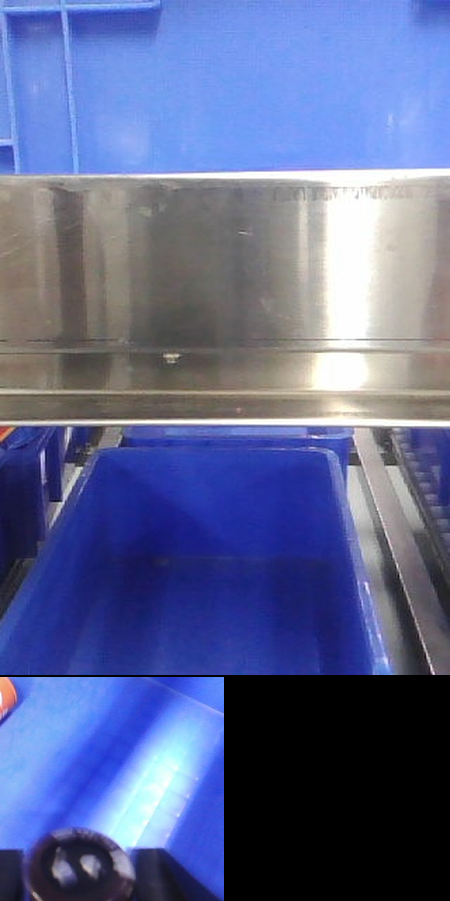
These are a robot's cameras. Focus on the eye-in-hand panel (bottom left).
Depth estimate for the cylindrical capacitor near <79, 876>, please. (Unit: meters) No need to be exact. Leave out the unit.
0.09
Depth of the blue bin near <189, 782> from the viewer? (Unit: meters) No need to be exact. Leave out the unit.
0.35
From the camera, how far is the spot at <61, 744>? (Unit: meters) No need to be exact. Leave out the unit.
0.35
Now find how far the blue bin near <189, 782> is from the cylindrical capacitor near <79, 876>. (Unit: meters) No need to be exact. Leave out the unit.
0.27
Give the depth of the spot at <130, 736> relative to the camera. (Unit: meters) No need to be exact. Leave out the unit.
0.36
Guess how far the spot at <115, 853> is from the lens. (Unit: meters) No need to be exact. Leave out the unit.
0.10
